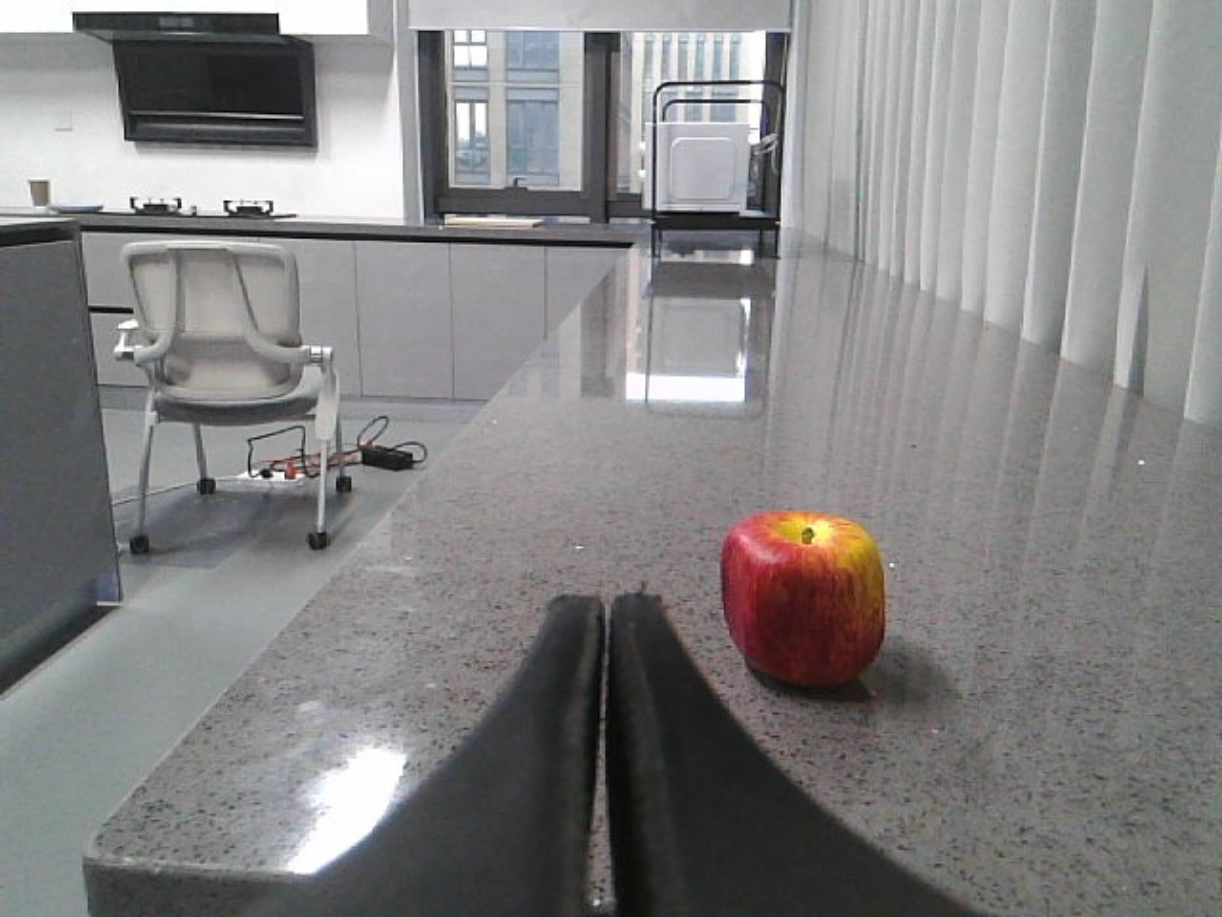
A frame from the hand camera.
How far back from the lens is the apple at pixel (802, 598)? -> about 37.5 cm
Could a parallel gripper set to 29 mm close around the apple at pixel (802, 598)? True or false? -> false
